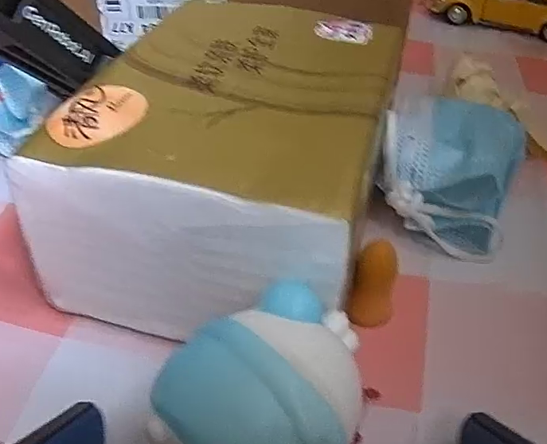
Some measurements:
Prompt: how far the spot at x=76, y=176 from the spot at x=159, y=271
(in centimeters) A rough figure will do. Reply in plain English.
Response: Measured in 3D, the distance from the spot at x=76, y=176 to the spot at x=159, y=271 is 3cm.

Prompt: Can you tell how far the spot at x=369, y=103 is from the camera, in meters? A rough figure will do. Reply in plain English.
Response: The distance from the camera to the spot at x=369, y=103 is 0.17m.

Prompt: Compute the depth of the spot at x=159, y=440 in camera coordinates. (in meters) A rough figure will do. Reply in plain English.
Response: The distance between the lens and the spot at x=159, y=440 is 0.12m.

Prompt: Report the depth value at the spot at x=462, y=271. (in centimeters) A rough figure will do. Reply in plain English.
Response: The distance between the lens and the spot at x=462, y=271 is 20cm.

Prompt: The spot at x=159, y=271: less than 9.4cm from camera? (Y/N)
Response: N

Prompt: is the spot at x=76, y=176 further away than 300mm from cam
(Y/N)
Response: N

